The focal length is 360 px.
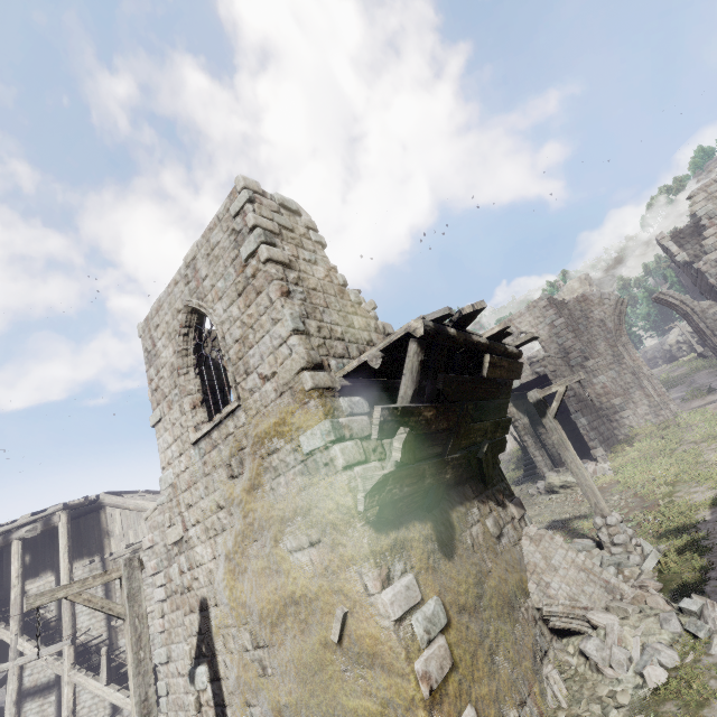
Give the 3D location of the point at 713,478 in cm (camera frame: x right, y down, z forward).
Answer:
(1104, 375, 1116)

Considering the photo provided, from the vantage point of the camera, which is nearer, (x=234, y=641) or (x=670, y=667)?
(x=670, y=667)

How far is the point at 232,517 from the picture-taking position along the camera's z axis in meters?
7.12

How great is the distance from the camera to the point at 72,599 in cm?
565

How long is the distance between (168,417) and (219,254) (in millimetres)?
4366

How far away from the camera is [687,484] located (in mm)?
11781

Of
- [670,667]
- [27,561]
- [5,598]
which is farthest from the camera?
[27,561]

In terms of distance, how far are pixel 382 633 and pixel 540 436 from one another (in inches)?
892

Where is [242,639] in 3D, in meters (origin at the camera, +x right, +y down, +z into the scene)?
(-2.15, 5.20, 6.64)

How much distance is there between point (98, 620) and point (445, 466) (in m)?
19.9

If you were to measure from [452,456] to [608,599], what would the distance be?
4.62 meters

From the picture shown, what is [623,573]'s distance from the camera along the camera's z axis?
27.0ft

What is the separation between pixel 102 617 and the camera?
1673 centimetres

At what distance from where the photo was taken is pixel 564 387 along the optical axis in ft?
32.3

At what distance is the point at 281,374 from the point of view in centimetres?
638

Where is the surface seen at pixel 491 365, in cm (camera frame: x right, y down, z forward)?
(273, 15, 738)

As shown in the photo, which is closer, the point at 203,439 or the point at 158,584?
the point at 203,439

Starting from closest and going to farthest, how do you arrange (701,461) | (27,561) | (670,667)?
(670,667), (701,461), (27,561)

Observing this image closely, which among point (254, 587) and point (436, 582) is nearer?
point (436, 582)

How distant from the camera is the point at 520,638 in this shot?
638 cm

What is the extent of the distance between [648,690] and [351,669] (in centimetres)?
455

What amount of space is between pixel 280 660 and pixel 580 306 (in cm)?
2646

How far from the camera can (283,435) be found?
20.6 ft
